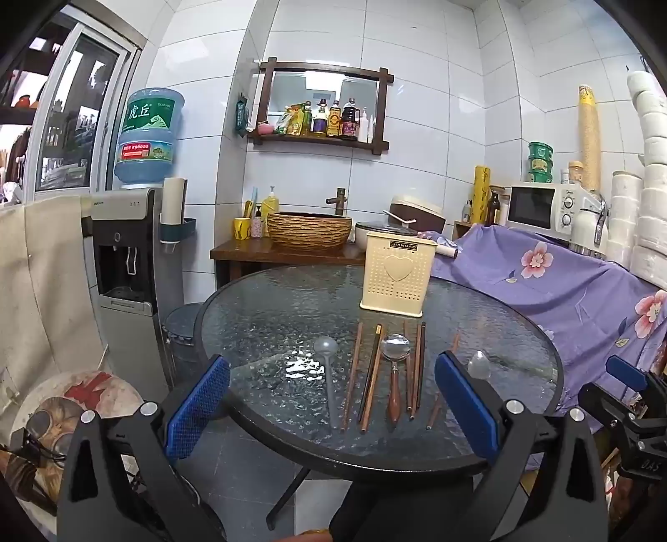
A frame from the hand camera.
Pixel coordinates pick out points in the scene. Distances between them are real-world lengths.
If I drew a straight line from the point at 220,323 to the point at 283,495, how long would it be? 0.606 m
Figure out whether the point at 319,167 or the point at 493,292 is nearer the camera. the point at 493,292
What's the camera's distance to the point at 205,157? 0.887 m
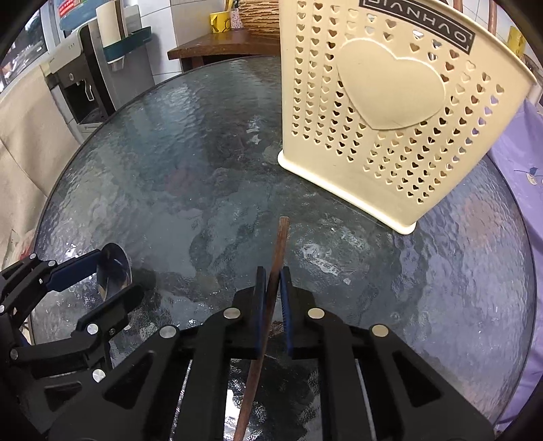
If I drew a straight line from the point at 322,114 to the point at 169,62, how long would it be? 0.830 m
Figure out whether the point at 246,49 or the point at 288,276 is nearer the camera. the point at 288,276
What's the camera's distance to the point at 261,229? 0.144 m
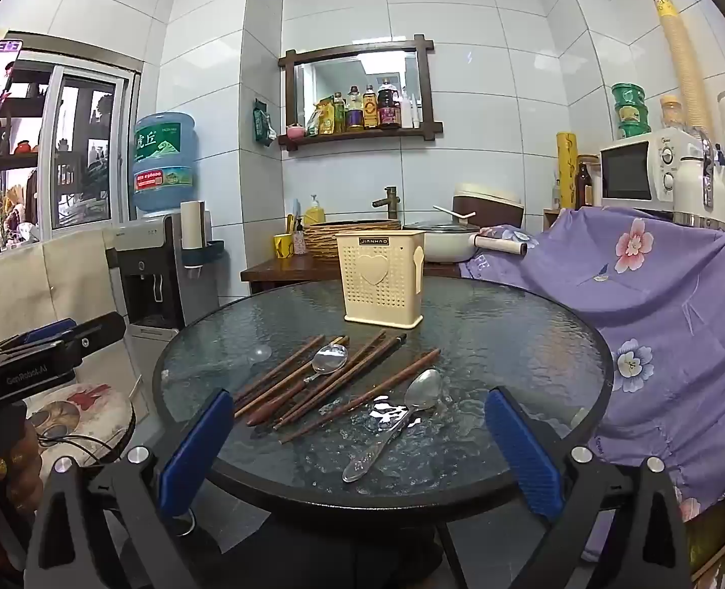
If I drew a straight line from the point at 292,152 to the point at 455,346, how long would it be? 1.351 m
Figure out whether the point at 353,280 or the point at 275,212 is nearer the camera. the point at 353,280
What's the camera's distance to the point at 167,452? 0.066 m
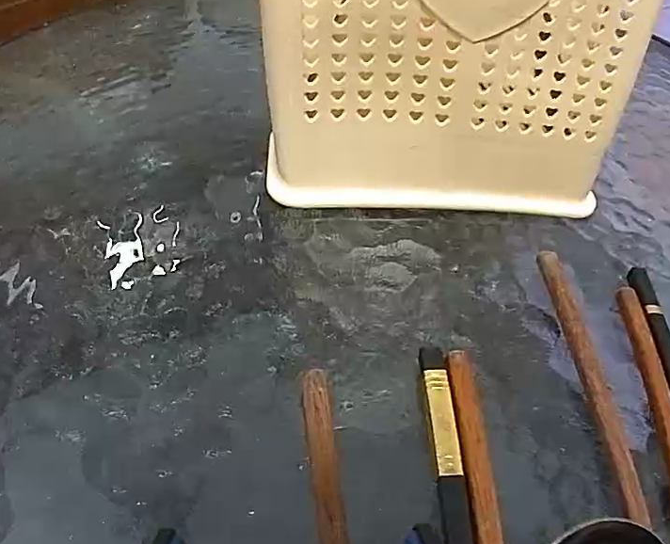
If I drew a straight line from the point at 216,485 to the point at 662,302, how long would it be? 0.171 m
Figure out whether the point at 216,485 or the point at 603,14 is nearer the camera. the point at 216,485
What's the camera's distance to the point at 662,302? 0.194 m
